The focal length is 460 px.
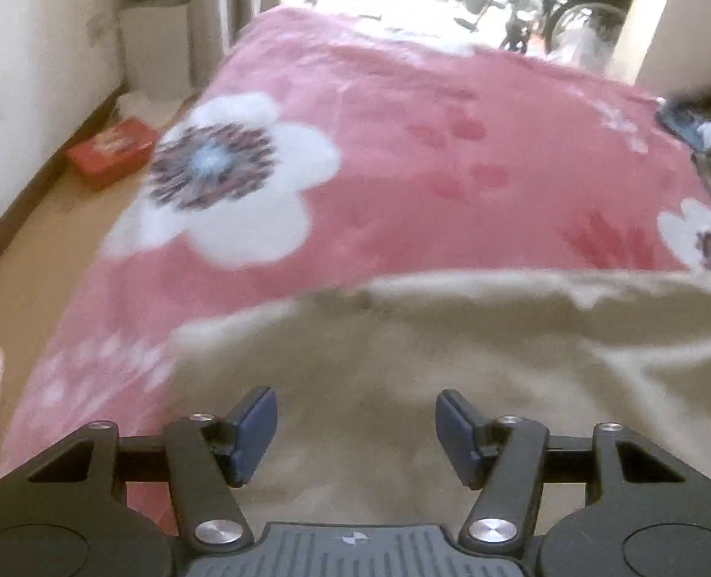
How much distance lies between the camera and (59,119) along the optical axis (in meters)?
1.02

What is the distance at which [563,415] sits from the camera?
0.769 feet

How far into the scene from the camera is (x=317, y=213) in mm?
358

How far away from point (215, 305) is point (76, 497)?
0.23 meters

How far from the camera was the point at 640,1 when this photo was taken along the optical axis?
1392 millimetres

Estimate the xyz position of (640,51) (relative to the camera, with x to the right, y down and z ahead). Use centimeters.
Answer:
(113.6, -94.6, 141.8)

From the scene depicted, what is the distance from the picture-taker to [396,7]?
2.22 metres

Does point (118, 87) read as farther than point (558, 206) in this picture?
Yes

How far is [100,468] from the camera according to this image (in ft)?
0.24

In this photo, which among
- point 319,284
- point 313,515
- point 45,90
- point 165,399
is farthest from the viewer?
point 45,90

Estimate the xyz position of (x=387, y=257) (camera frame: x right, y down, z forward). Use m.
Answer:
(0.023, -0.023, 0.338)

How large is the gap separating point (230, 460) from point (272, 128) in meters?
0.39

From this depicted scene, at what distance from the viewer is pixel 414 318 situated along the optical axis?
24.5 centimetres

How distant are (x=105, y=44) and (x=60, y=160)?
0.40 meters

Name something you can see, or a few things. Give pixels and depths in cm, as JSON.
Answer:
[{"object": "pink blanket", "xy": [416, 154], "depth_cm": 43.6}, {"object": "beige trousers", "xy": [478, 353], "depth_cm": 25.0}]

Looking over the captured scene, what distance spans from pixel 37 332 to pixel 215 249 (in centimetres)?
72.7

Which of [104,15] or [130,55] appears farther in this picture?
[130,55]

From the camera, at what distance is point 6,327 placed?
77.2cm
